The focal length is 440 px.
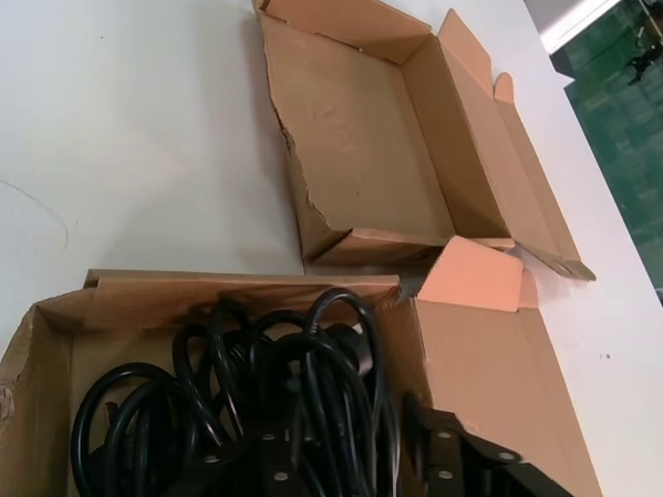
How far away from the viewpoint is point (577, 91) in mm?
3160

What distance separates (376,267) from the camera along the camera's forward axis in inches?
12.65

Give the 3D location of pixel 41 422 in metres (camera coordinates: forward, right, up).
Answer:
(0.178, -0.118, -0.071)

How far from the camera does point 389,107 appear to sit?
0.42m

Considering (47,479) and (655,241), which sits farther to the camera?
(655,241)

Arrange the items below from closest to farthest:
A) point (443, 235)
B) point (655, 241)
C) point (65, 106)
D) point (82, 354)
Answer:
point (82, 354)
point (65, 106)
point (443, 235)
point (655, 241)

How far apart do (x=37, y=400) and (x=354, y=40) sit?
0.39 metres

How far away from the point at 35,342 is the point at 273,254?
0.15 m

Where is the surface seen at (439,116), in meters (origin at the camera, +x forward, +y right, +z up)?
(0.419, 0.106, 0.128)

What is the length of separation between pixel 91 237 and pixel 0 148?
0.214ft

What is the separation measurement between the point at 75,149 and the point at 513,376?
337 mm

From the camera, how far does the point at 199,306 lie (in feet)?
0.72

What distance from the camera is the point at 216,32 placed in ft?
1.14

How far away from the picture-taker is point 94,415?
7.95 inches

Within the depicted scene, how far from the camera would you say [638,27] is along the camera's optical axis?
3.45m

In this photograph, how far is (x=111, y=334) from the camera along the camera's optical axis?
0.718 feet

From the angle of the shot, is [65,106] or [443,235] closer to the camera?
[65,106]

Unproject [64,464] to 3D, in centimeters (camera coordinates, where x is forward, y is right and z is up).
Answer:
(19.4, -11.9, -9.6)

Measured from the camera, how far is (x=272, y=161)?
0.33 metres

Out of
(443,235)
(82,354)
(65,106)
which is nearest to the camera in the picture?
(82,354)

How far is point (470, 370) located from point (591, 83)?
3691 millimetres

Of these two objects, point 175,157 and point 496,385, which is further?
point 496,385

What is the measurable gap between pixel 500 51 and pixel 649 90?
3520 mm
